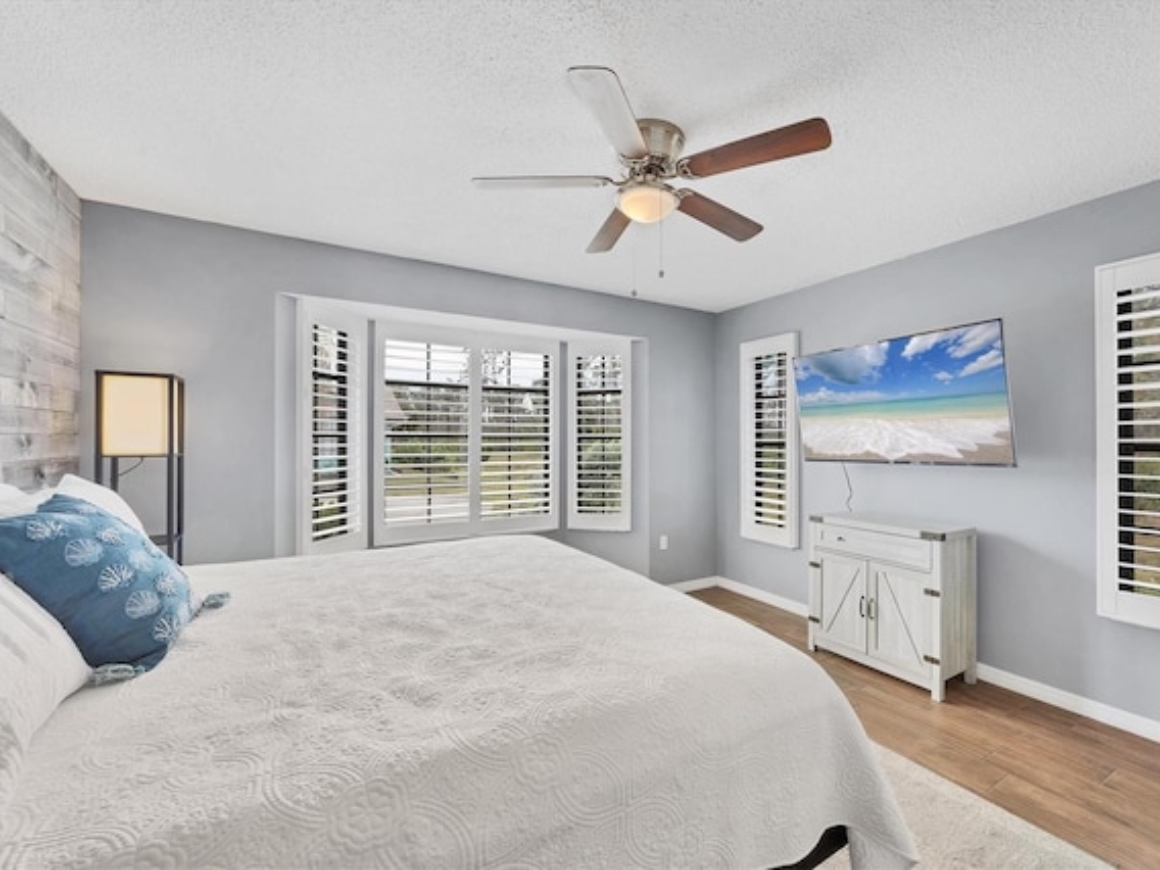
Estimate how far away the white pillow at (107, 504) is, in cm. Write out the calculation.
Edge pixels: (54, 490), (147, 535)
Actual span ≈ 35.0 cm
Apparent span = sqrt((147 - 54)^2 + (535 - 490)^2) = 103 px
Focal length ≈ 540 px
Depth = focal length * actual span / apparent span = 540 * 35.0 / 103 = 183.5 cm
